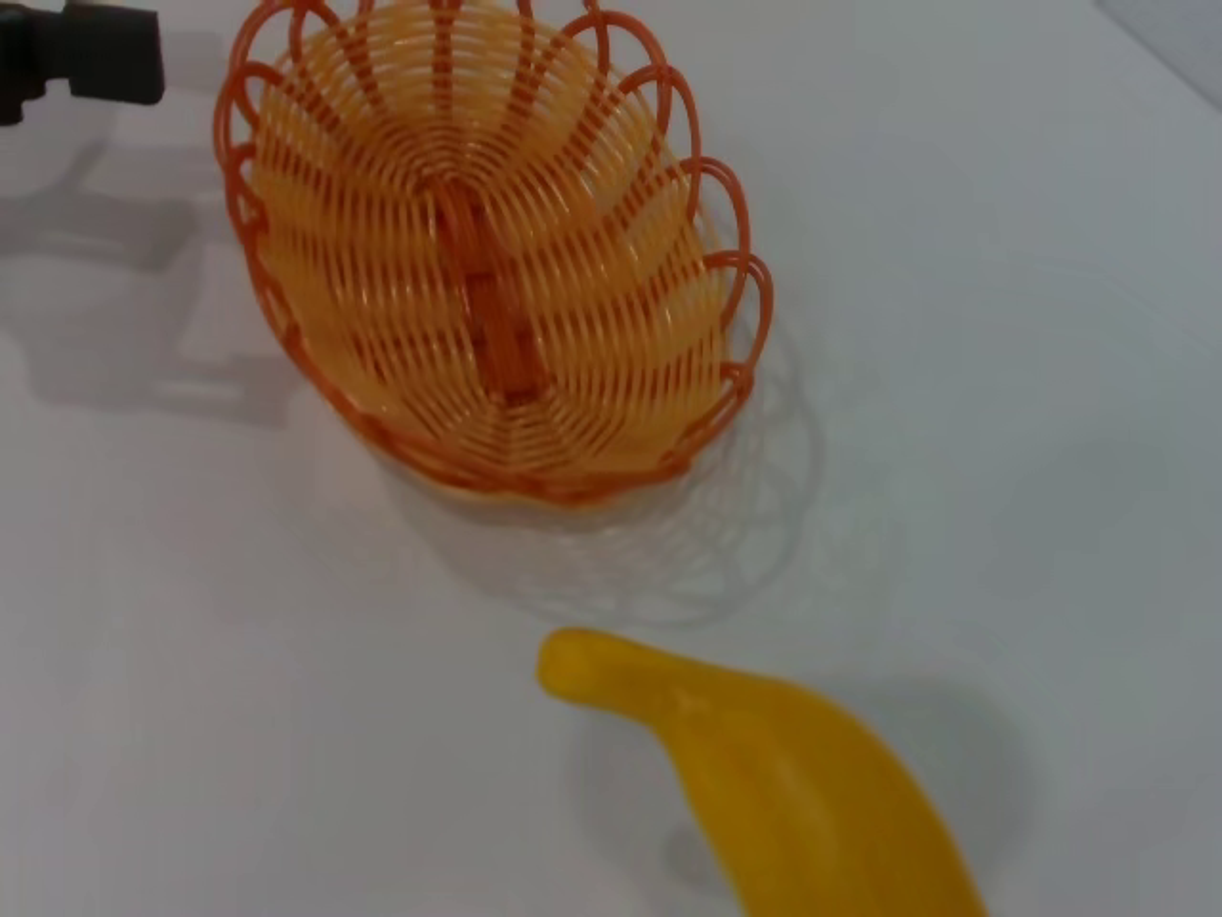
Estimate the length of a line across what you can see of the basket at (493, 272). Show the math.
Real size: about 12.2 cm
Opposite edges: (247, 253), (751, 253)
Size in the image = 751 - 247 = 504 px
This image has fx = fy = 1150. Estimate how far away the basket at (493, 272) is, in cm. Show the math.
Depth = focal length * real size / size in the image = 1150 * 12.2 / 504 = 27.8 cm
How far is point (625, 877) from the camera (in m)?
0.237
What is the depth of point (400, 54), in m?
0.318
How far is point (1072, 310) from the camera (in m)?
0.333
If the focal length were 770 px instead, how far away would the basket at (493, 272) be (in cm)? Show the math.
Depth = focal length * real size / size in the image = 770 * 12.2 / 504 = 18.6 cm
